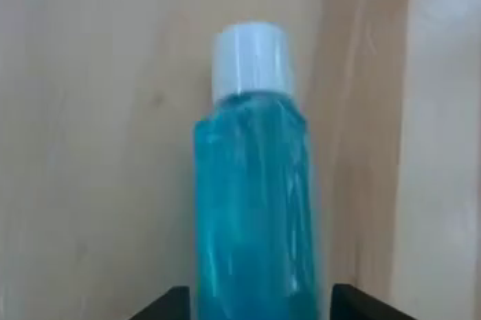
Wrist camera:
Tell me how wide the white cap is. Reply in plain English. A gripper closing on the white cap needs an opening of about 0.8 inches.
